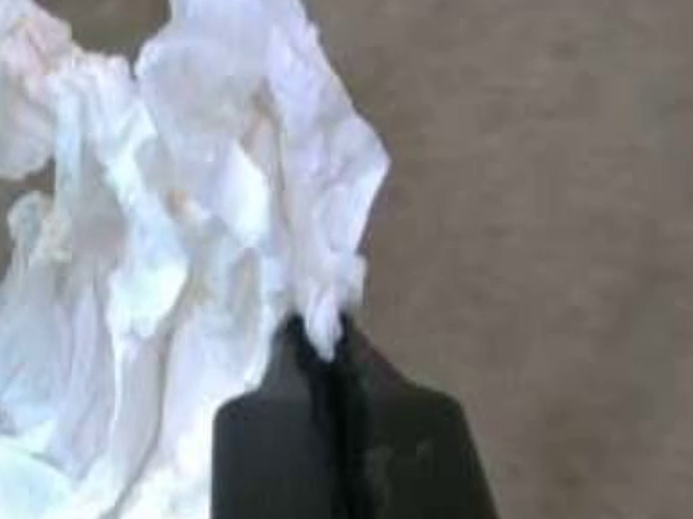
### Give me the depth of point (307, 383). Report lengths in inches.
4.8

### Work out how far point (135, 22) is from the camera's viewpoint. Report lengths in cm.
24.7

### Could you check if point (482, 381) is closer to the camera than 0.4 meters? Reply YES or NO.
YES.

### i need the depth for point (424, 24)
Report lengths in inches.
8.6

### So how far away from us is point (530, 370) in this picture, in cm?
20.0

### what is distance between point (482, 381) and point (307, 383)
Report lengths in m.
0.089

